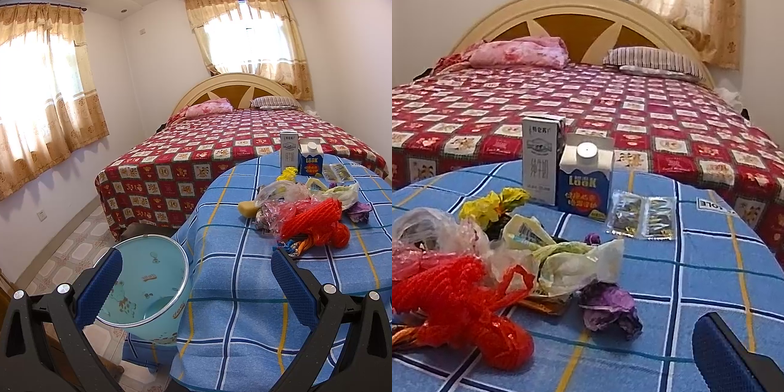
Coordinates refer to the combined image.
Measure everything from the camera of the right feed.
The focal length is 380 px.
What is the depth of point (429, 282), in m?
0.283
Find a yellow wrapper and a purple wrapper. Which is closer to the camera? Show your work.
Yellow wrapper: at (495, 202), depth ≈ 43.8 cm
Purple wrapper: at (611, 306), depth ≈ 32.3 cm
Depths: 32.3 < 43.8
Closer to the camera: purple wrapper
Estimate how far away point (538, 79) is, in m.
1.787
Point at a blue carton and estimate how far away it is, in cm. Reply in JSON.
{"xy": [585, 180], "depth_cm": 52.3}
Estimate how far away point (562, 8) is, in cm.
240.2
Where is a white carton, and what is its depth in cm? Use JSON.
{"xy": [542, 168], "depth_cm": 55.2}
